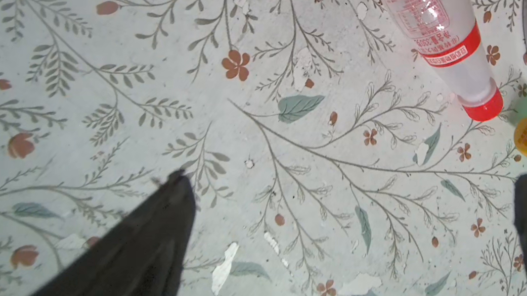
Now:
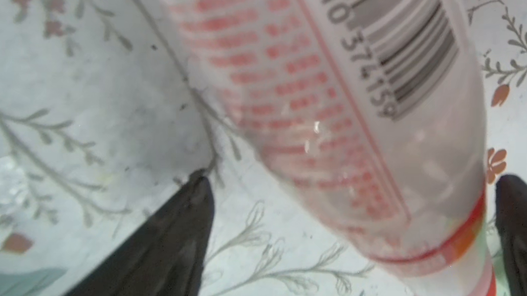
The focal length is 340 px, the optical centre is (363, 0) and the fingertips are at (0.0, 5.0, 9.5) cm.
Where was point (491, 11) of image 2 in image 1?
out of view
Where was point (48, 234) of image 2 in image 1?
[318, 80]
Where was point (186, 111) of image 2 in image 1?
[358, 29]
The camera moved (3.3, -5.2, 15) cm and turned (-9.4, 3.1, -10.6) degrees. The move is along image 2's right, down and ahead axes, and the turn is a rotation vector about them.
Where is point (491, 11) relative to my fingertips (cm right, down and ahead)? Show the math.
Same point in image 1: out of view, so can't triangulate
Depth by eye ≈ 12.6 cm
Right of the camera = (x - centre x) * depth / focal length = (491 - 363) * 12.6 / 340 = 4.7 cm
Down from the camera = (y - centre y) * depth / focal length = (11 - 0) * 12.6 / 340 = 0.4 cm
Offset = (right, down, depth) - fingertips = (4.7, 0.4, 12.6) - (0.0, 5.0, 9.5) = (4.7, -4.6, 3.1) cm
Between the fingers? no
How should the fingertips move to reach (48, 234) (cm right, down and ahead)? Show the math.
Same point in image 1: (318, 80)
Lens distortion: small
Corrected for the turn = (318, 80) rotated by (9.4, -3.1, 10.6) degrees = (292, 12)
Disparity in x = 292 - 48 = 244 px
Pixels from centre = 292 - 363 = -71 px
Depth = (focal length * move right - pixels from centre * move ahead) / disparity = (340 * 3.3 - (-71) * 15) / 244 = (1122 - (-1065)) / 244 = 2187 / 244 = 9.0 cm
Right of the camera ≈ -8.4 cm
Down from the camera ≈ 5.8 cm
Offset = (right, down, depth) - fingertips = (-8.4, 5.8, 9.0) - (0.0, 5.0, 9.5) = (-8.4, 0.8, -0.5) cm
Between the fingers? no
